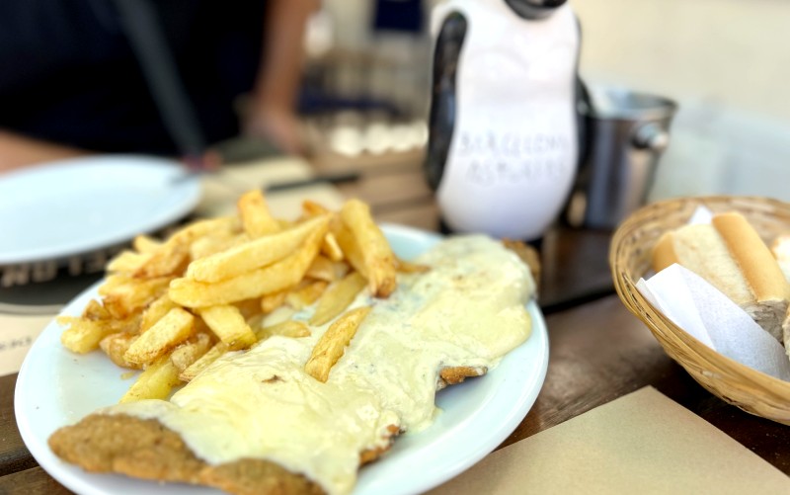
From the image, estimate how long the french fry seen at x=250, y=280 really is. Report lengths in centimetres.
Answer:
around 7.8cm
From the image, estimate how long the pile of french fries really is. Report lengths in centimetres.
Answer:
around 19.2cm
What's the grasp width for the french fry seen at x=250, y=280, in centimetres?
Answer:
around 1.3cm
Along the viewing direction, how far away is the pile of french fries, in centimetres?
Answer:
around 36.0cm
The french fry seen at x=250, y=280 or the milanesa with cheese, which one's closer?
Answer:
the milanesa with cheese
